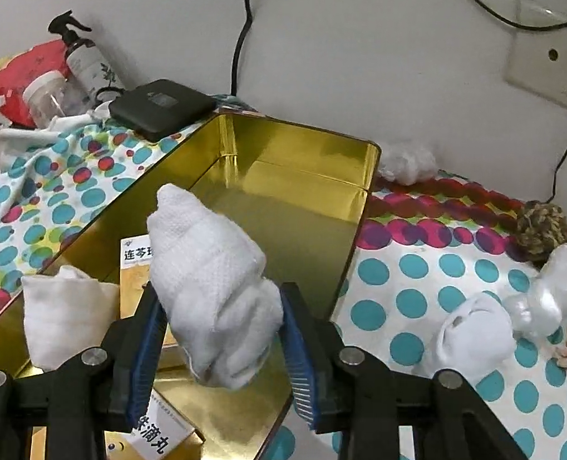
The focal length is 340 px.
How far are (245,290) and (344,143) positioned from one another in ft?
0.71

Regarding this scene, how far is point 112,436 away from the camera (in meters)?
0.12

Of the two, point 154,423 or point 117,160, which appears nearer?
point 154,423

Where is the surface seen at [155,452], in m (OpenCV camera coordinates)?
(-0.051, 0.101, 0.121)

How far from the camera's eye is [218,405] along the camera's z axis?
174 millimetres

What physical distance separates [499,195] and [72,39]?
24.49 inches

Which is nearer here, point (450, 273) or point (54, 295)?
point (54, 295)

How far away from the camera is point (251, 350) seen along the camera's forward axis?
0.327 ft

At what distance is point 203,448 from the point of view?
6.07 inches

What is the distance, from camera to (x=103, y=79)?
1.371 feet

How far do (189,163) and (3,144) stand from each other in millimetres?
287

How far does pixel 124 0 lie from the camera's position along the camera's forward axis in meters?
0.38

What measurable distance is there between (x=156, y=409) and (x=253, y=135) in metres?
0.25

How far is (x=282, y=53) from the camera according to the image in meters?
0.35

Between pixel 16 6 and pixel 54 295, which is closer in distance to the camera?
pixel 54 295

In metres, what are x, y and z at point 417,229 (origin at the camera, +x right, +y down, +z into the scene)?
(0.117, 0.001, 0.284)

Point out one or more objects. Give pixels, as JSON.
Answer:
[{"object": "tin", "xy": [354, 227]}]

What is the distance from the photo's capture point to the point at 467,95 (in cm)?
28.8
